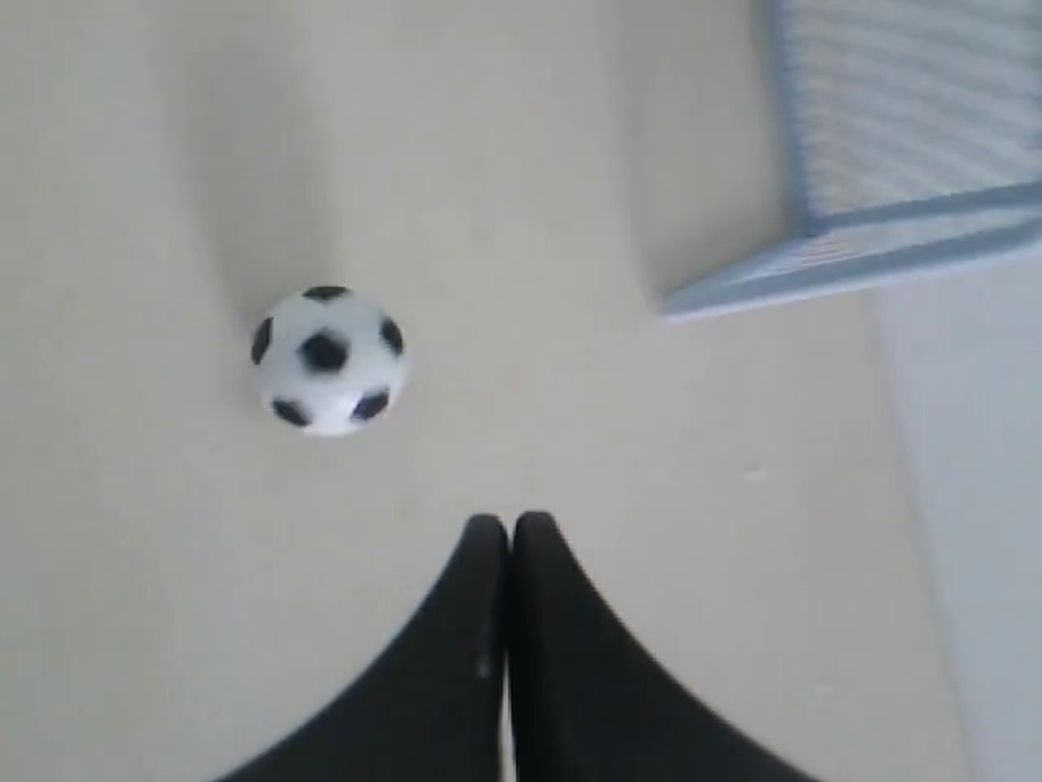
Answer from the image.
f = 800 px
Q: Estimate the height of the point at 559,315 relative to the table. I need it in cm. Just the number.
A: 0.0
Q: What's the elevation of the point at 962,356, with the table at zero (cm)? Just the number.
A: 1.7
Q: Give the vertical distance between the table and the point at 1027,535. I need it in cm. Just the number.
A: 3.0
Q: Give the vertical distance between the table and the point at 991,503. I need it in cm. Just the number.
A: 1.9
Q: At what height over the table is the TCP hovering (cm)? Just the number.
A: 8.7
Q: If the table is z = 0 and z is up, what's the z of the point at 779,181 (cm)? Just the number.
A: 0.0
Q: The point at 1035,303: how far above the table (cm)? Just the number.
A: 4.6
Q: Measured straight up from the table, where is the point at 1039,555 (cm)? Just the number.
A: 3.4
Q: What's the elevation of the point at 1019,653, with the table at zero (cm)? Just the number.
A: 2.0
